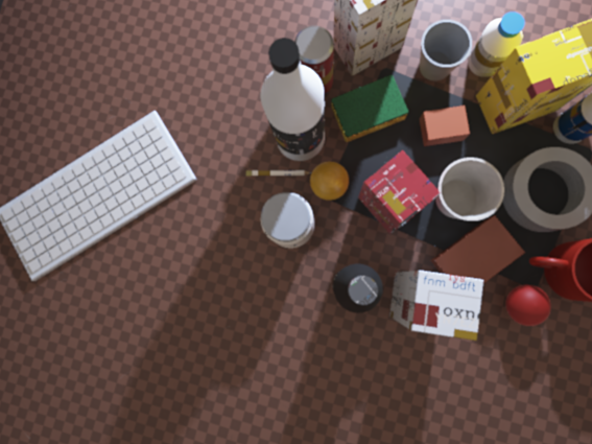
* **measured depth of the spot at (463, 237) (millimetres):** 741
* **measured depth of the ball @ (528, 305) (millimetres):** 690
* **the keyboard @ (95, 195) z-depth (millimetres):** 784
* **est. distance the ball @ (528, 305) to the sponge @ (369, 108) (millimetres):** 353
